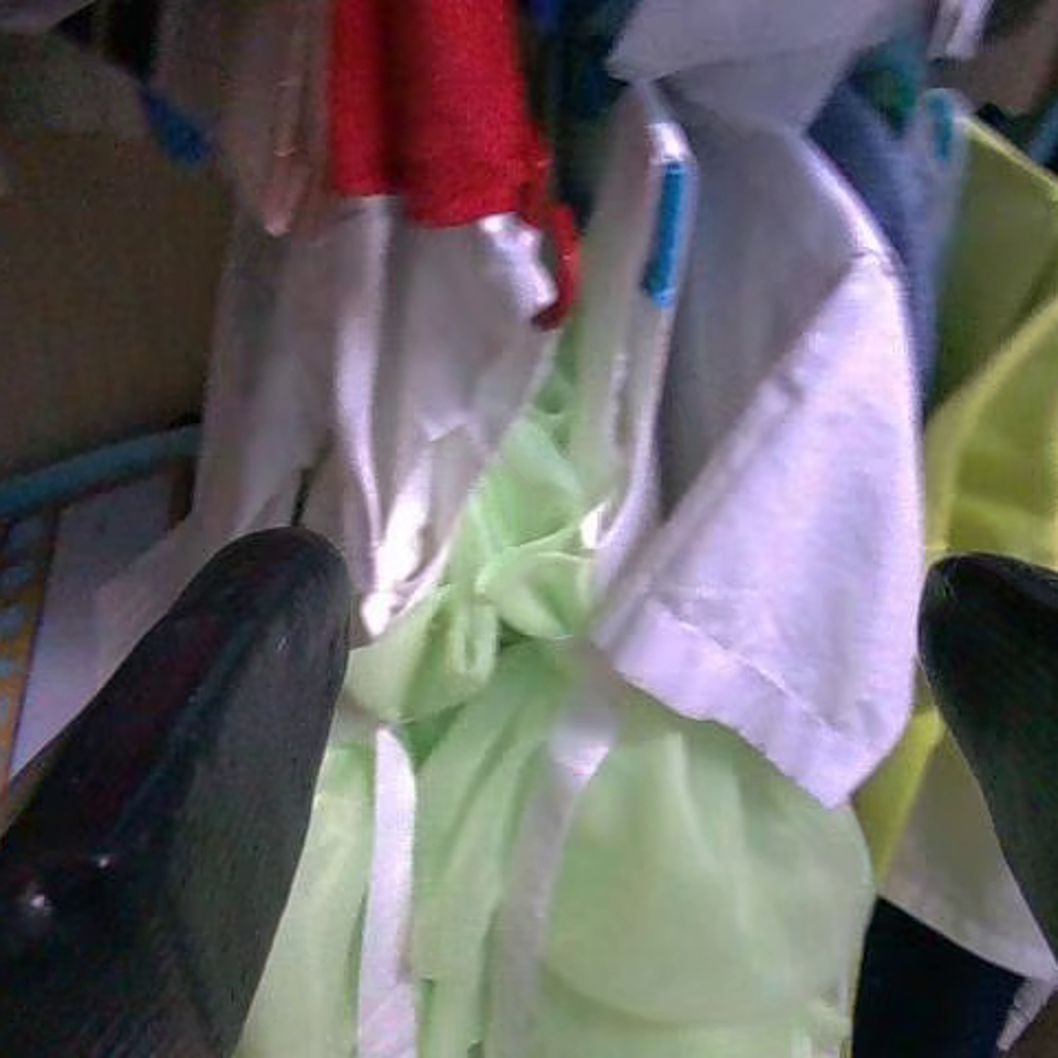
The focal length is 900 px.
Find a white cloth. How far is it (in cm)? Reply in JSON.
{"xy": [761, 616], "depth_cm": 30.3}
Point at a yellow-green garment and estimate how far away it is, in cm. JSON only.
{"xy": [1026, 296], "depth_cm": 29.7}
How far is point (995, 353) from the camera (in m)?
0.307
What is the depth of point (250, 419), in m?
0.362
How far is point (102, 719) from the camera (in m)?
0.064
